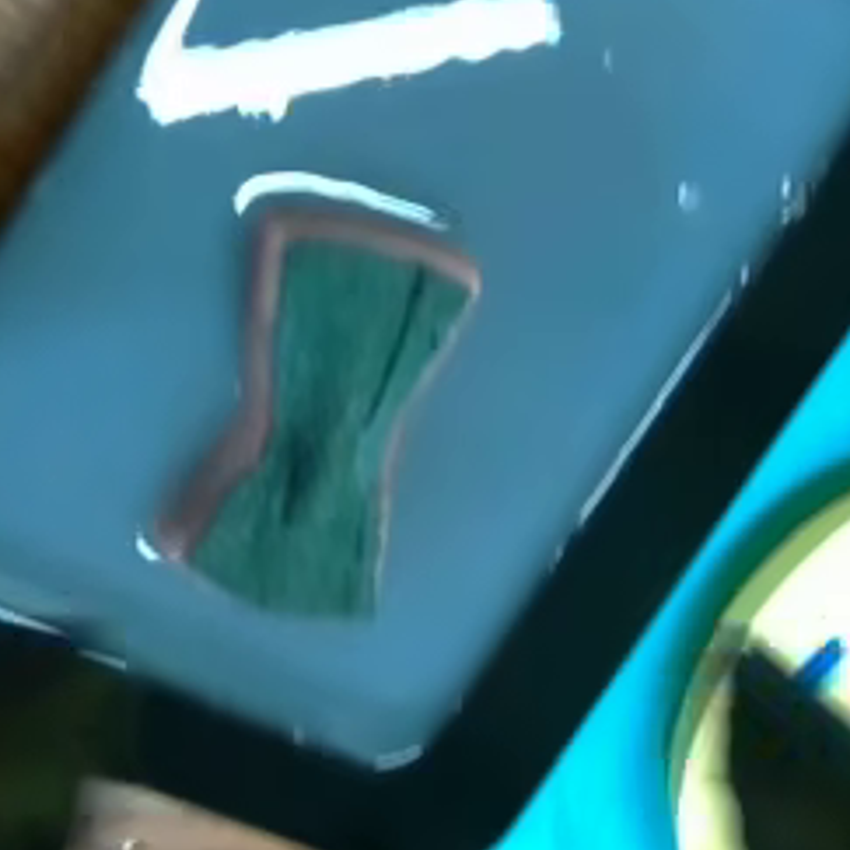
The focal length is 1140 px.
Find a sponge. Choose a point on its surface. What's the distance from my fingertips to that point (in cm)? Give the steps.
Where the fingertips would meet: at (402, 675), depth ≈ 9.5 cm
Sponge: at (320, 428), depth ≈ 26.0 cm
Forward = object depth − fingertip depth = 26.0 − 9.5 = 16.5 cm
Right of the fingertips ≈ -2.1 cm
Down from the fingertips ≈ 0.2 cm
Distance = √(forward² + right² + down²) = √(16.5² + (-2.1)² + 0.2²) = 16.6 cm
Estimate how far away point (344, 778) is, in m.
0.304
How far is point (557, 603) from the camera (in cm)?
31.0
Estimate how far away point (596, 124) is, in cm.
28.6
